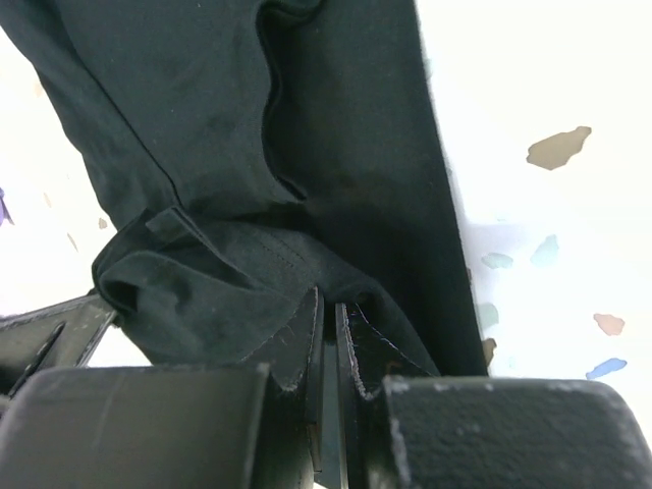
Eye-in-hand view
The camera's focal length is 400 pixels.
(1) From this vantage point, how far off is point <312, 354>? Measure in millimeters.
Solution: Along the camera's viewing axis, point <312, 354> is 91 mm out.
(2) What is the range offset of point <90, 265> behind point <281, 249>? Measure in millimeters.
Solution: Relative to point <281, 249>, point <90, 265> is further back by 206 mm.
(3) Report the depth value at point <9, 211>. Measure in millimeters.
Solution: The camera depth at point <9, 211> is 432 mm.
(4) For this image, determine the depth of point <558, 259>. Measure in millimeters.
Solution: From the lens, point <558, 259> is about 141 mm away.
